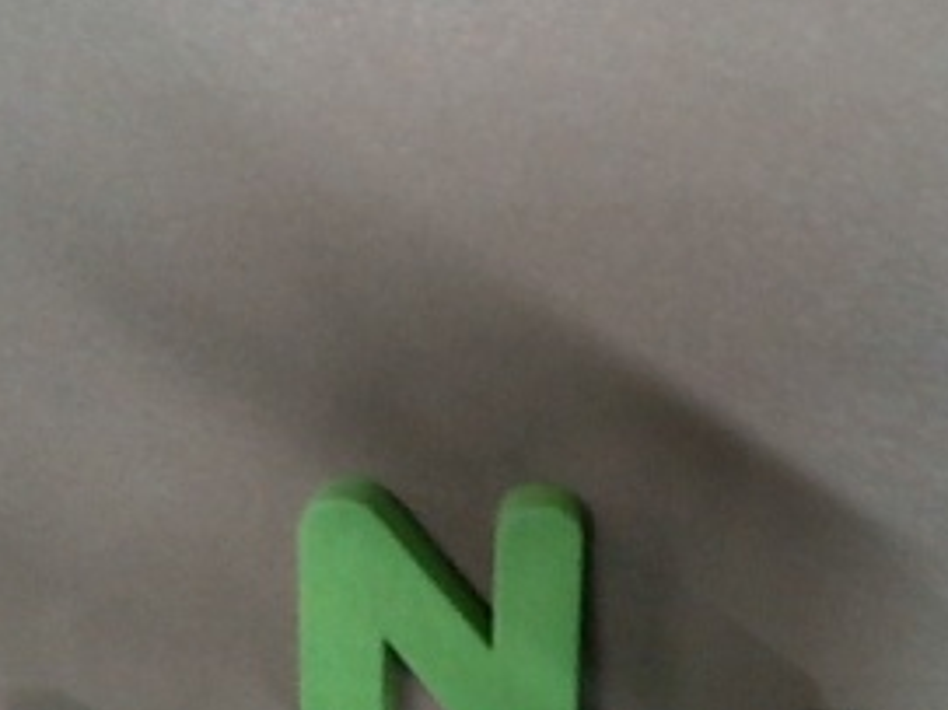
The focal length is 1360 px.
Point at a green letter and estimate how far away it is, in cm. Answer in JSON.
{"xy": [379, 592], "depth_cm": 14.2}
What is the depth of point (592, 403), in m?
0.144
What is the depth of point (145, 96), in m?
0.141
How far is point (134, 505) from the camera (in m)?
0.150
